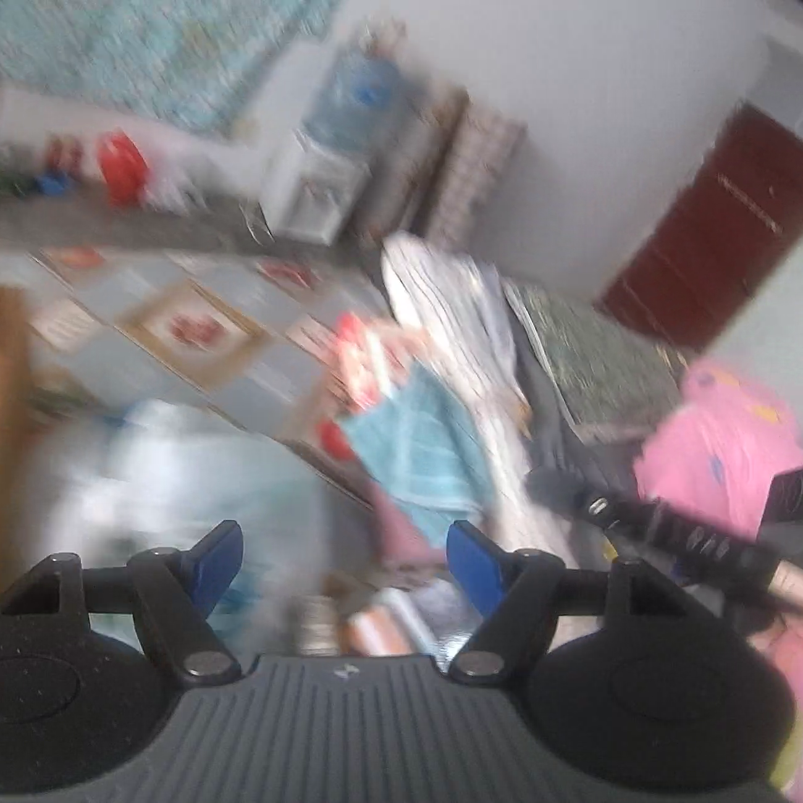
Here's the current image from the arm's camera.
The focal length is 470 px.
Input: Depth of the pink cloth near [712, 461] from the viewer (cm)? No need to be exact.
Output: 55 cm
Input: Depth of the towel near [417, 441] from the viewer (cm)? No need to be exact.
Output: 41 cm
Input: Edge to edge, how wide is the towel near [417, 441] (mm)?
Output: 141 mm
